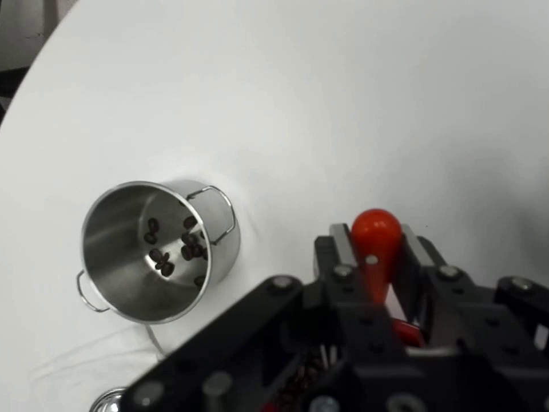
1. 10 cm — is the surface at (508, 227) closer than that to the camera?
Nope.
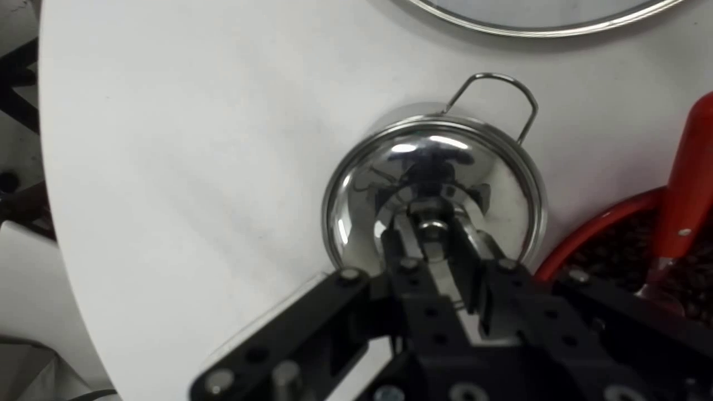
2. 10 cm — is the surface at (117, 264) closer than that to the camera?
Nope.
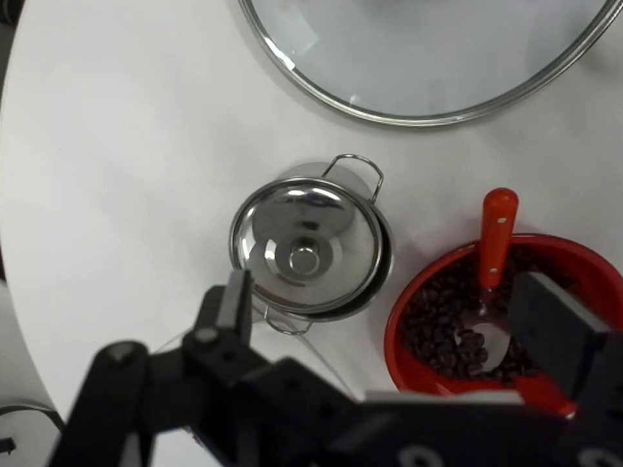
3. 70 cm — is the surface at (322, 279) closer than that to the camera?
Yep.
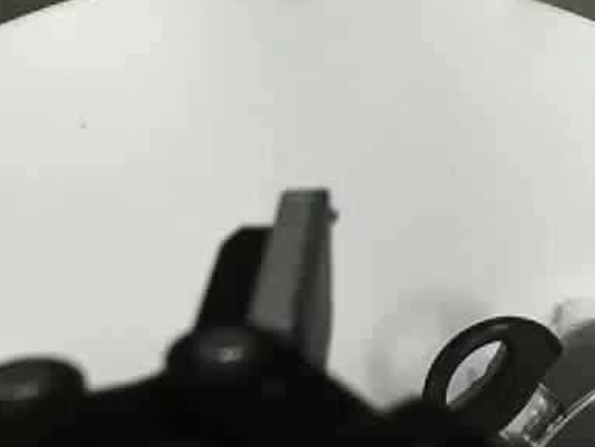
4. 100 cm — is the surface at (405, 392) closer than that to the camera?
Yep.
